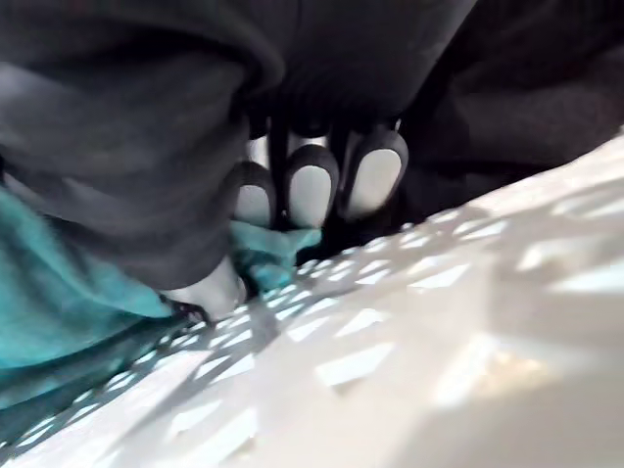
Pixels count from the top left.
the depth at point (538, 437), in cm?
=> 2.3 cm
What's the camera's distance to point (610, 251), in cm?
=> 3.9 cm
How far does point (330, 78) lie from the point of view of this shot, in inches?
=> 2.5 in
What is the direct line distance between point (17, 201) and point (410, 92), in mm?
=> 113 mm
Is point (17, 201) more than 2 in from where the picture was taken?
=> yep
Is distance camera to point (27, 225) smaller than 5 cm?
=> nope
